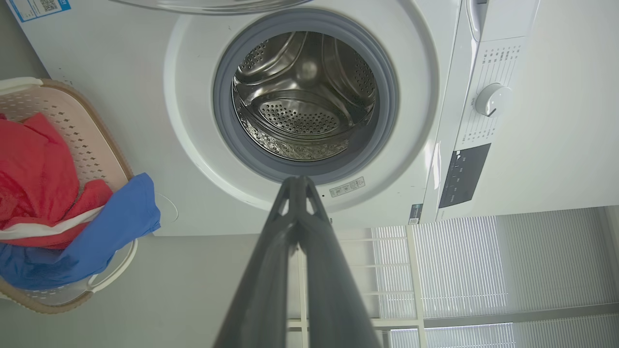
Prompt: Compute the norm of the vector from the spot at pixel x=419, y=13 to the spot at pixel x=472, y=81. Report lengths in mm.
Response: 155 millimetres

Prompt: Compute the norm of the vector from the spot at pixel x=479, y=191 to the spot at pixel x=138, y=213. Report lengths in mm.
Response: 718 millimetres

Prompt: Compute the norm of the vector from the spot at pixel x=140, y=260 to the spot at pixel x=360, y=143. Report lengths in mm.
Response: 651 millimetres

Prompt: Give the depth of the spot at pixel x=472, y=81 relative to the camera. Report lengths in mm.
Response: 402 millimetres

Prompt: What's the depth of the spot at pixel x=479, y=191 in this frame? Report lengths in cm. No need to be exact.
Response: 55 centimetres

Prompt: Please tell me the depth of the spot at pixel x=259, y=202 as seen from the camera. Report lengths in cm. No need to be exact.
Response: 57 centimetres

